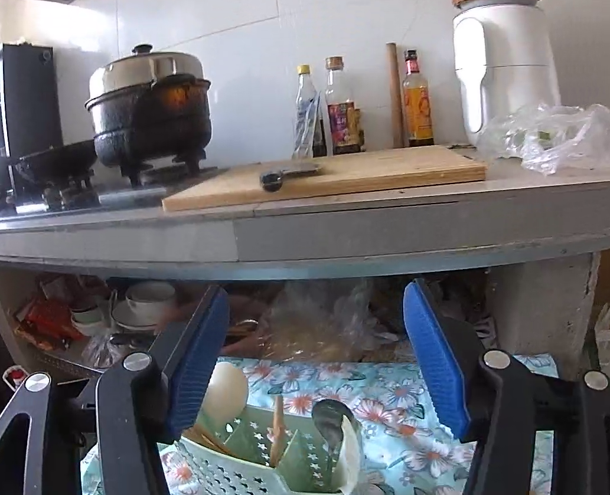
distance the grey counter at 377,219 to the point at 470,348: 32.7 centimeters
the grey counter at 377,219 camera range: 40.5 centimeters
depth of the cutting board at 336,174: 48.3 centimeters
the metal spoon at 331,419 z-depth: 26.7 centimeters
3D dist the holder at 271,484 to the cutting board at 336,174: 38.1 centimeters
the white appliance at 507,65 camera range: 54.8 centimeters
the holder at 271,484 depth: 25.3 centimeters
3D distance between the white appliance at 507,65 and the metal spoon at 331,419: 66.1 centimeters
